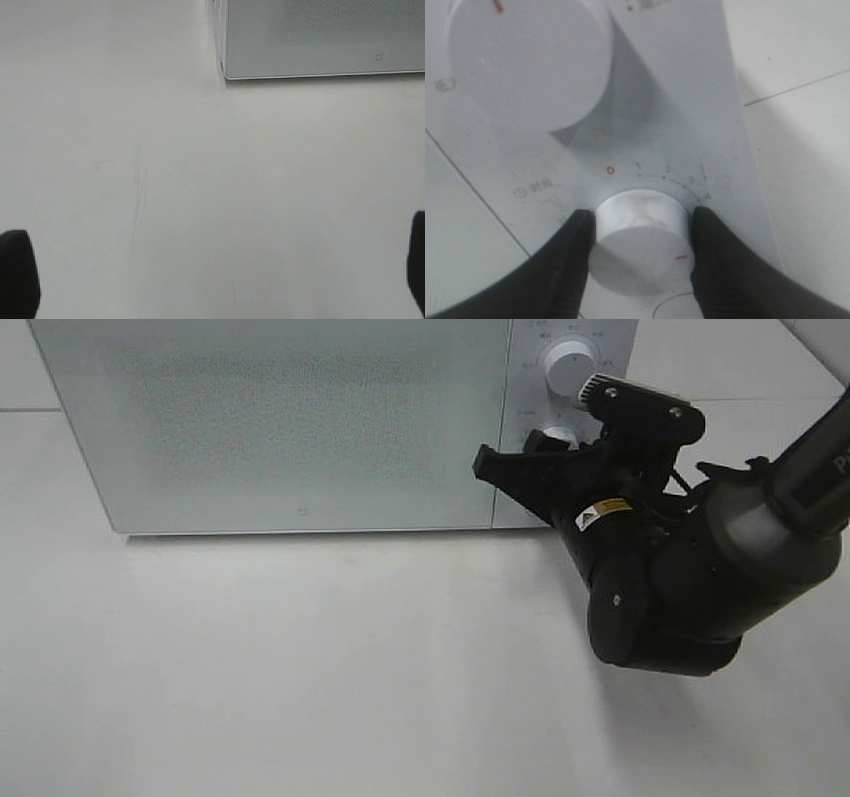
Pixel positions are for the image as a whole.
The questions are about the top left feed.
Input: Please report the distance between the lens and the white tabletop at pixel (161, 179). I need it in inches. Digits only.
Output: 18.3
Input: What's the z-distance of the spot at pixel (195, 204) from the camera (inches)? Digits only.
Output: 17.5
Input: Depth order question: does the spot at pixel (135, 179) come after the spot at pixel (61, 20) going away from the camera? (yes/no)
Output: no
